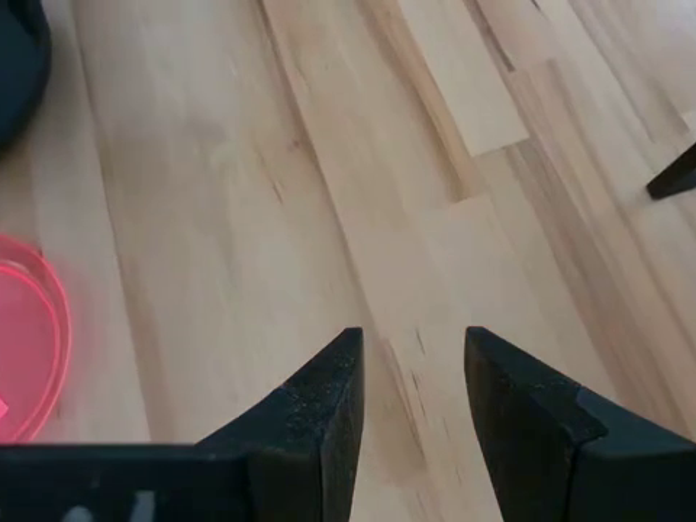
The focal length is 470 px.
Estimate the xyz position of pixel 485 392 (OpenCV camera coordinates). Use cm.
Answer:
(2.7, 2.6, 9.1)

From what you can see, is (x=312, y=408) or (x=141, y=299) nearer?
(x=312, y=408)

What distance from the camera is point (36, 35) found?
1.144 ft

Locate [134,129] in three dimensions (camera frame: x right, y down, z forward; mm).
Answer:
(-146, -90, 330)

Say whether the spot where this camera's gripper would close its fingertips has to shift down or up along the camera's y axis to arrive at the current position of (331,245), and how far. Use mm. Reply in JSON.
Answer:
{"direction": "up", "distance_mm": 29}

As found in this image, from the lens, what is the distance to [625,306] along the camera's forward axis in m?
0.260

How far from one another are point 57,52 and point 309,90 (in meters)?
0.194

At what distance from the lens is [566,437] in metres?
0.061

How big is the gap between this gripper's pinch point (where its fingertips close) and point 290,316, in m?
0.178

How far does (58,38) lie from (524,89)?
0.342 m

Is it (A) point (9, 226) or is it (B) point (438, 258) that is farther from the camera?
(A) point (9, 226)

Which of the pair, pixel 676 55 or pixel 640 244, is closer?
pixel 640 244

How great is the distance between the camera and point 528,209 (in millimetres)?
284

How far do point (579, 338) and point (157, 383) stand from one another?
24.1 cm

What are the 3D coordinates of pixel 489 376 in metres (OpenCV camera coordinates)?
(0.027, 0.022, 0.088)

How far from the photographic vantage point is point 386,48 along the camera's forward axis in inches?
13.01

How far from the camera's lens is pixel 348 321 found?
27.5 cm

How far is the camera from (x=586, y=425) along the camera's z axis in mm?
61

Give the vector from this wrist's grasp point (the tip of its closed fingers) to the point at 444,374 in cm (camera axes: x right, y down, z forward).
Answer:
(3.7, 4.4, 15.1)

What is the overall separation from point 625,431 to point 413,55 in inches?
12.38

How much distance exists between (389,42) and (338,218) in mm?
137

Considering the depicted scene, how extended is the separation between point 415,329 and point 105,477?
241 millimetres

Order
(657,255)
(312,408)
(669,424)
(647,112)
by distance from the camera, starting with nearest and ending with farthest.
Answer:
1. (312,408)
2. (669,424)
3. (657,255)
4. (647,112)

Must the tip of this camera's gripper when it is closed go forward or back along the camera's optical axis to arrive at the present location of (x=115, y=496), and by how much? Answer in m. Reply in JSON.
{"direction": "back", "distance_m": 0.072}

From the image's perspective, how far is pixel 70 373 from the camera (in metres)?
0.282

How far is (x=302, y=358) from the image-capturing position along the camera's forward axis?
27.1cm

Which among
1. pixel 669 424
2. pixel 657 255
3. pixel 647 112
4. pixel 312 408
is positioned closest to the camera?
pixel 312 408
